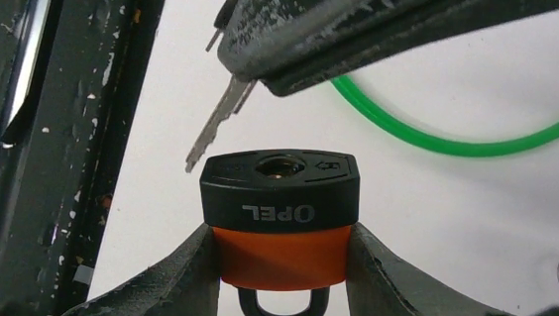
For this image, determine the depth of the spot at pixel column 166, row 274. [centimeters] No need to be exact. ~10 centimeters
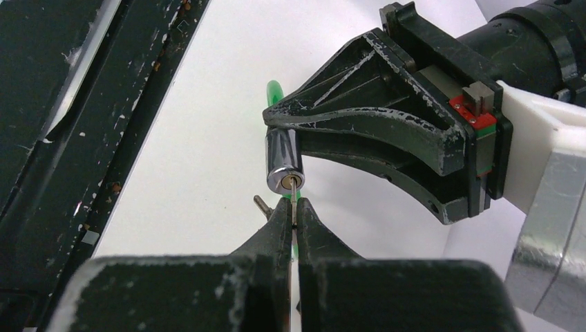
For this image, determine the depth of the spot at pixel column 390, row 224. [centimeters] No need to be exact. ~58 centimeters
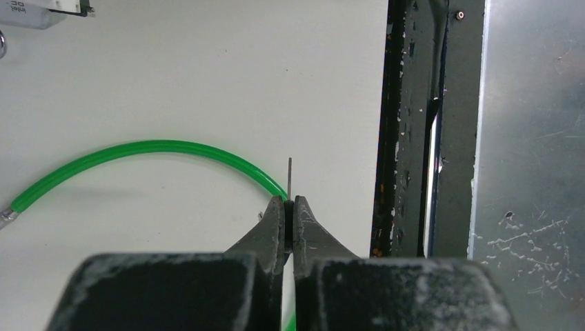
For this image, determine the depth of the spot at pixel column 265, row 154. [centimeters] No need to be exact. ~31 centimeters
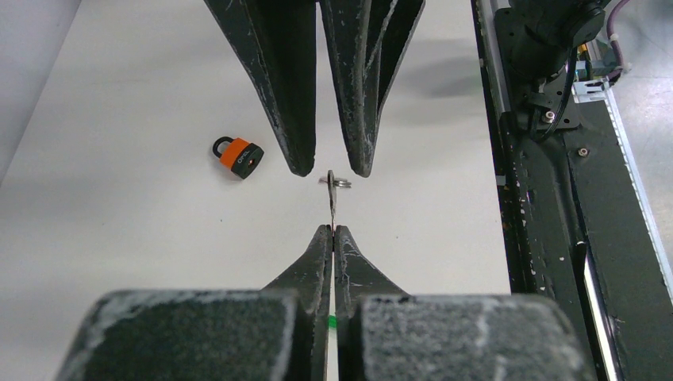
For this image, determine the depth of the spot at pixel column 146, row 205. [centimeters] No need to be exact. ~46 centimeters
